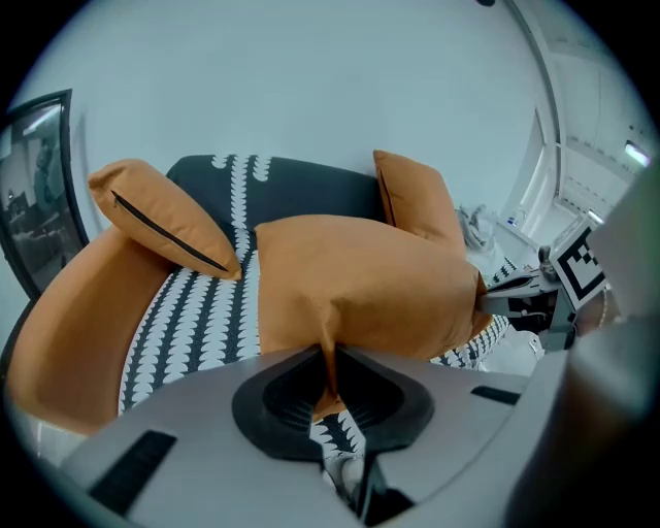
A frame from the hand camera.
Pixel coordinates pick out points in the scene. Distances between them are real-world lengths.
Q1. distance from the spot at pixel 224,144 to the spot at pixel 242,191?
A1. 18.7 cm.

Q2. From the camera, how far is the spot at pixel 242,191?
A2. 40.6 cm.

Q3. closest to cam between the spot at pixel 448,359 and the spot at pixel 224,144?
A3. The spot at pixel 448,359.

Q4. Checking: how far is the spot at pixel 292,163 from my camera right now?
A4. 44.2 cm.

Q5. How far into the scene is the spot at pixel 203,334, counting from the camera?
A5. 22.4 cm.

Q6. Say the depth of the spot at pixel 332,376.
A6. 9.7 cm.

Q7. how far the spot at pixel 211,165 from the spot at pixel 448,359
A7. 83.6 cm.

